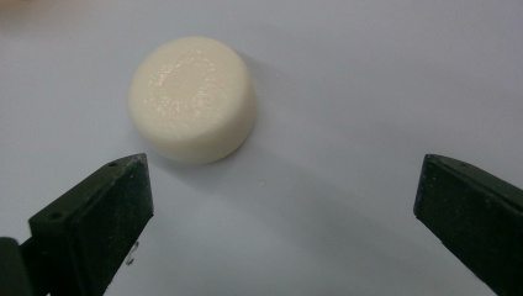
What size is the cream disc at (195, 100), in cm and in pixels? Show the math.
Real size ≈ 6.6 cm
Opposite edges: (149, 54), (239, 144)
Size in the image = √((239 − 149)² + (144 − 54)²) = 127 px
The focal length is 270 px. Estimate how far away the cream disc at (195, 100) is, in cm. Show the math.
Depth = focal length × real size / size in the image = 270 × 6.6 / 127 = 14.0 cm
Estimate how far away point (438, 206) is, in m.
0.08
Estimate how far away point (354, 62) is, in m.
0.16
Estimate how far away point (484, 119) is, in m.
0.14
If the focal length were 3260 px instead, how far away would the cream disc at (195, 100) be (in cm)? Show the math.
Depth = focal length × real size / size in the image = 3260 × 6.6 / 127 = 169.4 cm
